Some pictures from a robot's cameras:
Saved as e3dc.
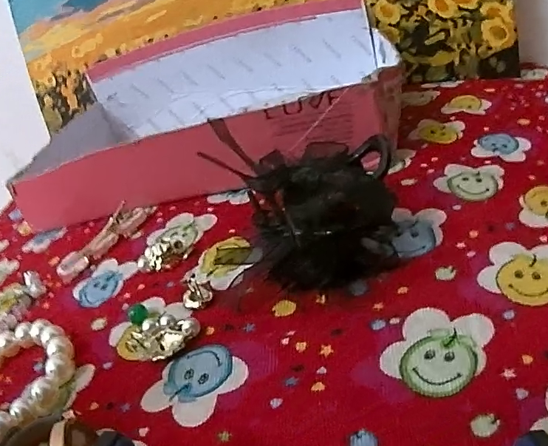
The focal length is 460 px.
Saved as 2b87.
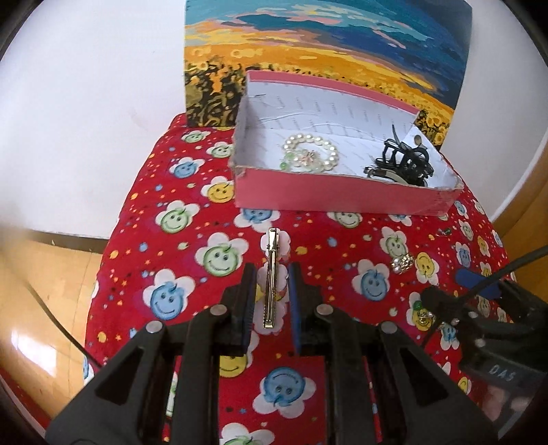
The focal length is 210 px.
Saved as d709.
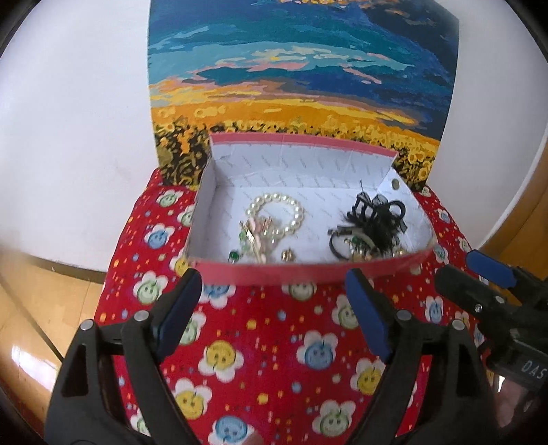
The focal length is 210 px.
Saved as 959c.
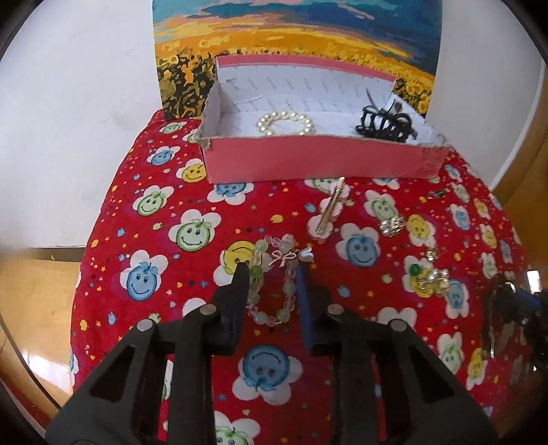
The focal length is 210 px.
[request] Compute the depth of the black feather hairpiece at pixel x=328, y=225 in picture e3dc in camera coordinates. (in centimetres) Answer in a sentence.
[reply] Looking through the camera, the black feather hairpiece at pixel x=328, y=225 in picture e3dc is about 16.6 cm away.
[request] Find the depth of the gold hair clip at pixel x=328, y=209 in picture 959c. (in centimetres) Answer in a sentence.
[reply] Along the camera's viewing axis, the gold hair clip at pixel x=328, y=209 in picture 959c is 15.8 cm out.
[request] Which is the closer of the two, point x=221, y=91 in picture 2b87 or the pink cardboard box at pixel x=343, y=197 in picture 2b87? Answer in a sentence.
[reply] Comparing point x=221, y=91 in picture 2b87 and the pink cardboard box at pixel x=343, y=197 in picture 2b87, the smaller distance from the camera belongs to the pink cardboard box at pixel x=343, y=197 in picture 2b87.
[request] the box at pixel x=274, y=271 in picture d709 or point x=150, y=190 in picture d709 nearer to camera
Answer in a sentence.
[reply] Between the box at pixel x=274, y=271 in picture d709 and point x=150, y=190 in picture d709, the lens is nearest to the box at pixel x=274, y=271 in picture d709.
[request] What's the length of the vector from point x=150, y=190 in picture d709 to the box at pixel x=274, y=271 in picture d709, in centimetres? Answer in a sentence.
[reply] Point x=150, y=190 in picture d709 and the box at pixel x=274, y=271 in picture d709 sit about 24.6 cm from each other.
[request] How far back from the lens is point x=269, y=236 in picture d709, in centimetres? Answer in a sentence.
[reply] In camera coordinates, point x=269, y=236 in picture d709 has a depth of 23.8 cm.
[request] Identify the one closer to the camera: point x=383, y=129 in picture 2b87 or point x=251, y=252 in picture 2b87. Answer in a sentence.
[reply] Between point x=383, y=129 in picture 2b87 and point x=251, y=252 in picture 2b87, the one closer to the camera is point x=251, y=252 in picture 2b87.
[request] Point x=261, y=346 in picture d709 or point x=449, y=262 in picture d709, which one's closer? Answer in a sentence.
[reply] For point x=449, y=262 in picture d709 versus point x=261, y=346 in picture d709, closer to the camera is point x=261, y=346 in picture d709.
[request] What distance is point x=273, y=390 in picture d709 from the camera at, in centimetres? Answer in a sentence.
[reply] The camera sees point x=273, y=390 in picture d709 at a depth of 13.7 cm.
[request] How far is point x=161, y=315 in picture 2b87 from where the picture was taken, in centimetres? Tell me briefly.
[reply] Point x=161, y=315 in picture 2b87 sits 12.3 cm from the camera.
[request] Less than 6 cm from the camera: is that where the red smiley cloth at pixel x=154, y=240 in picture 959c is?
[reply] no
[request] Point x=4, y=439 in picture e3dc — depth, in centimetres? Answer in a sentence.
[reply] The z-distance from the camera to point x=4, y=439 in picture e3dc is 14.8 cm.
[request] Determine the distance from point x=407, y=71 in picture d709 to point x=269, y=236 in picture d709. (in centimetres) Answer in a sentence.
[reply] A straight line from point x=407, y=71 in picture d709 to point x=269, y=236 in picture d709 would be 31.9 cm long.
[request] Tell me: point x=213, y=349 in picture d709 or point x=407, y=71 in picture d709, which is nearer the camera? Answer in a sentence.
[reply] Depth-wise, of point x=213, y=349 in picture d709 and point x=407, y=71 in picture d709, the nearer is point x=213, y=349 in picture d709.
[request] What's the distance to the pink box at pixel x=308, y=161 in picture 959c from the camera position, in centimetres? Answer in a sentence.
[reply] Seen from the camera, the pink box at pixel x=308, y=161 in picture 959c lies at a depth of 16.8 cm.
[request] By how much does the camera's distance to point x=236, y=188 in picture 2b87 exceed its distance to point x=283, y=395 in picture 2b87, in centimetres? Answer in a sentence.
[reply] The distance from the camera to point x=236, y=188 in picture 2b87 minus the distance to point x=283, y=395 in picture 2b87 comes out to 7.0 cm.
